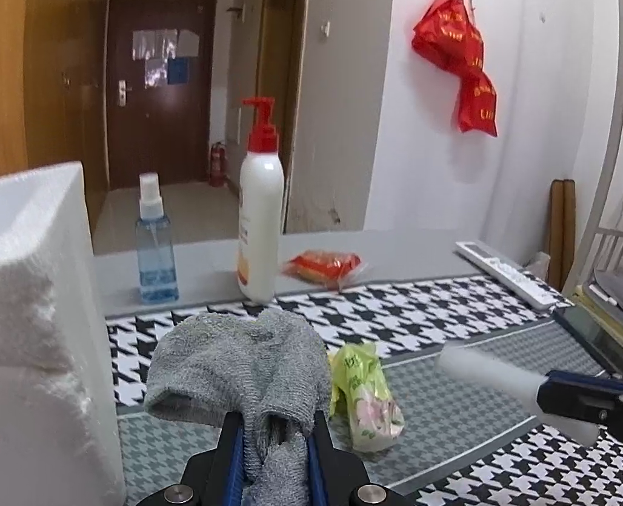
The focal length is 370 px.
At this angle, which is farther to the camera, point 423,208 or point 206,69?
point 206,69

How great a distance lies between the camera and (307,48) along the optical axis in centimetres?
183.6

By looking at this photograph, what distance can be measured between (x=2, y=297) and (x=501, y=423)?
0.33 metres

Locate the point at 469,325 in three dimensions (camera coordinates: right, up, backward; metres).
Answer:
(0.179, -0.074, -0.387)

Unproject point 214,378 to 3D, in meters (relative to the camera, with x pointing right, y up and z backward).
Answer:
(-0.032, -0.041, -0.116)

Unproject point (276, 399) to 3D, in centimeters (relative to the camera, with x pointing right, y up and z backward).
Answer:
(-1.0, -4.3, -10.3)

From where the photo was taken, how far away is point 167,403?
113mm

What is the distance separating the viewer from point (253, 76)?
2666 millimetres

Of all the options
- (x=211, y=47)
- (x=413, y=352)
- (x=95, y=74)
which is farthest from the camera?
(x=211, y=47)

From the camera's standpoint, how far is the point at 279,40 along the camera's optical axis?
96.12 inches

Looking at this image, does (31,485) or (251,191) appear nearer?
(31,485)

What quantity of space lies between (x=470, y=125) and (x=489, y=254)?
110.8 cm

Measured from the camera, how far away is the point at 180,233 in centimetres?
247.2

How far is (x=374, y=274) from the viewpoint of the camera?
0.47 meters

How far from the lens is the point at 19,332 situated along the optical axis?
9.2cm

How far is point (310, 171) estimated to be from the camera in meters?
1.97

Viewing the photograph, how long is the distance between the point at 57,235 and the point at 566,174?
2.60 meters

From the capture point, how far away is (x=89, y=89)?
2230mm

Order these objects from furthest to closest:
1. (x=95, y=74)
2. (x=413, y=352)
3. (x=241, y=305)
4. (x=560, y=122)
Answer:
(x=95, y=74) > (x=560, y=122) > (x=241, y=305) > (x=413, y=352)

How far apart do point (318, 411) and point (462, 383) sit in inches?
9.22

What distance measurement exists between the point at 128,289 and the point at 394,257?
35.3 cm

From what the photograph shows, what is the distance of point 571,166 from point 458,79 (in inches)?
46.79

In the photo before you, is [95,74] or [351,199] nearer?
[351,199]
